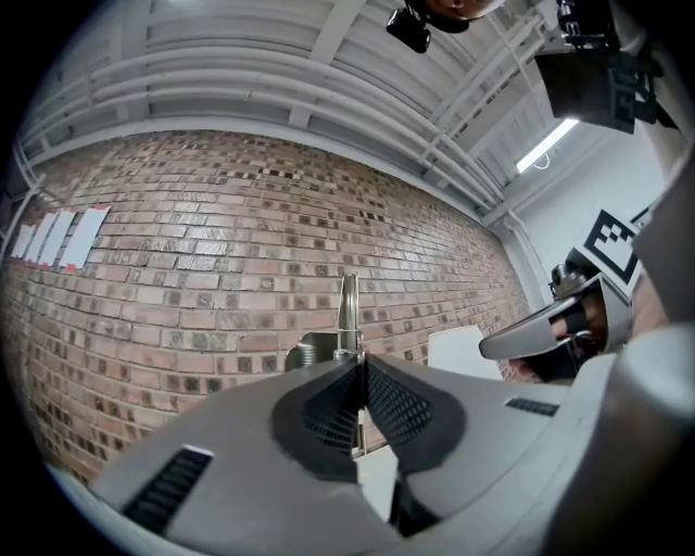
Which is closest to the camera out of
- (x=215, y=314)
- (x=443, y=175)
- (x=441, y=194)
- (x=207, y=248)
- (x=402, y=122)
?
(x=215, y=314)

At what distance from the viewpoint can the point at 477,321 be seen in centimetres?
89.4

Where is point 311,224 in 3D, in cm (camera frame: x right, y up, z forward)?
(-18.8, 19.9, 65.3)

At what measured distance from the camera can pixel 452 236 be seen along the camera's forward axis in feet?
4.049

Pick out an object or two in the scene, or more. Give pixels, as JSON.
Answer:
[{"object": "clip", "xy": [349, 313]}]

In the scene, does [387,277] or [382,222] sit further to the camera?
[382,222]

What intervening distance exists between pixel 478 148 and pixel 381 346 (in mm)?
2114

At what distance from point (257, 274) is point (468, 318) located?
1.105 metres

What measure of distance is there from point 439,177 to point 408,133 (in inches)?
29.75

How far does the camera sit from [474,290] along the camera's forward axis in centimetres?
103.5

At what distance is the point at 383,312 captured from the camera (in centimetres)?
62.6

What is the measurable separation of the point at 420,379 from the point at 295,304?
485 millimetres

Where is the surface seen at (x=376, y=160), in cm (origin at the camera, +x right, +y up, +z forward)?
(17.3, 97.4, 125.8)

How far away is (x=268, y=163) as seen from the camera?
2.292 ft

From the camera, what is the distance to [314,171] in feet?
2.695

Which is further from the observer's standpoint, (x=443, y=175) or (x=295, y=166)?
(x=443, y=175)

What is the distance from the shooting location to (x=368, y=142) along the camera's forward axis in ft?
4.226

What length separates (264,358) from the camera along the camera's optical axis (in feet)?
1.266
